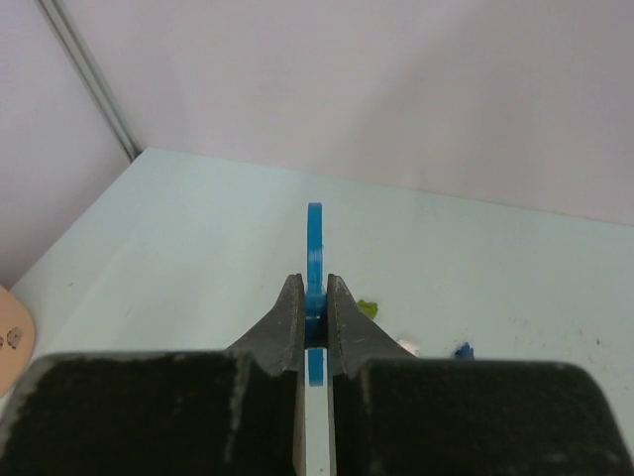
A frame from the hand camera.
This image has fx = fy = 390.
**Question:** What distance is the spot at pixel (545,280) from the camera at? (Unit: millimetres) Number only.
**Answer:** 585

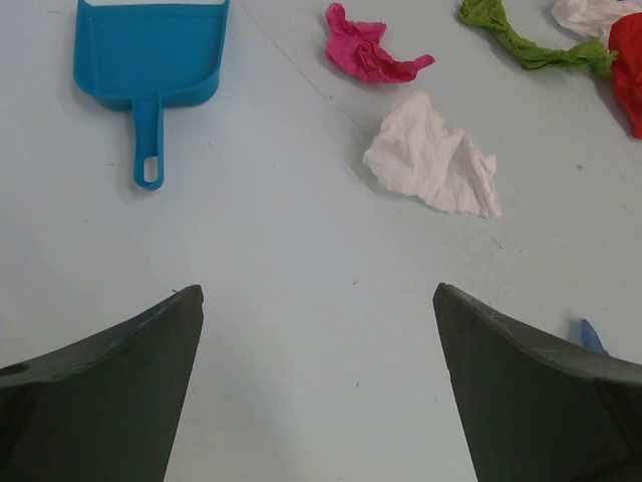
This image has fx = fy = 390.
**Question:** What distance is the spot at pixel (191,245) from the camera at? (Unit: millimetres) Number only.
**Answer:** 290

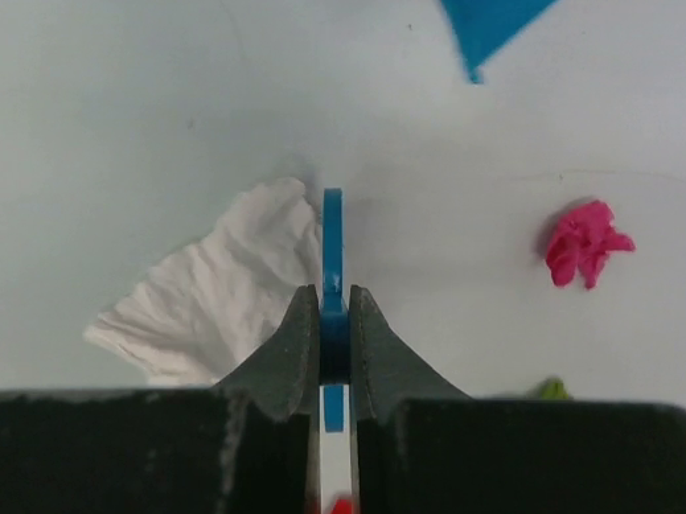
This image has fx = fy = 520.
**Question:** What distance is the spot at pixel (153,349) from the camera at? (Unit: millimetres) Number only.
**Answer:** 248

